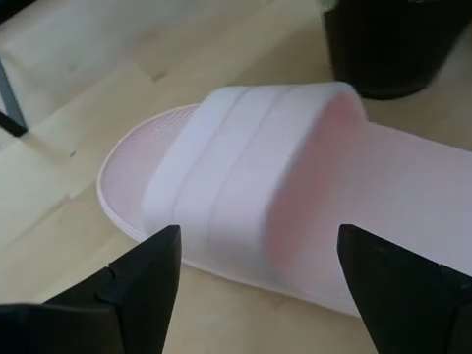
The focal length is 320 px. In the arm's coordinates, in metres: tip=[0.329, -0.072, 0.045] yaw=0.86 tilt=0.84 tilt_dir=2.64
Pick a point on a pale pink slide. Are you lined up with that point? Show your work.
Pale pink slide: pixel (263, 166)
Where the gripper would land if it went straight down: (259, 235)
Gap right in the picture: about 0.003 m
Gap up in the picture: about 0.025 m
Picture right, in the arm's axes = (cos(yaw), sin(yaw)) = (cos(0.86), sin(0.86)) = (0.652, 0.758)
Picture up, in the arm's axes = (-sin(yaw), cos(yaw)) = (-0.758, 0.652)
Move = gap right * picture right + gap up * picture up = 0.003 * (0.652, 0.758) + 0.025 * (-0.758, 0.652) = (-0.017, 0.019) m
Goal = tip + move = (0.329, -0.072) + (-0.017, 0.019) = (0.312, -0.053) m
Length of the move = sqrt((-0.017)^2 + 0.019^2) = 0.025 m
Lined up (within 0.02 m)? 0.025 >= 0.02, so no
